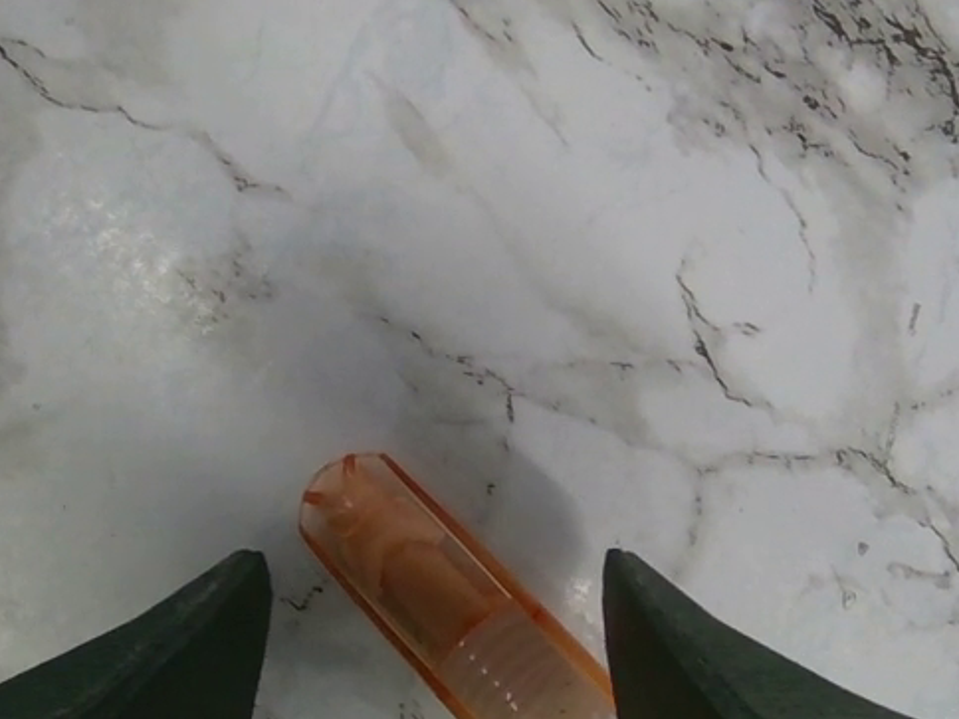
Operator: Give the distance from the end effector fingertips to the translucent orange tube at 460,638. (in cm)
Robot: 1.3 cm
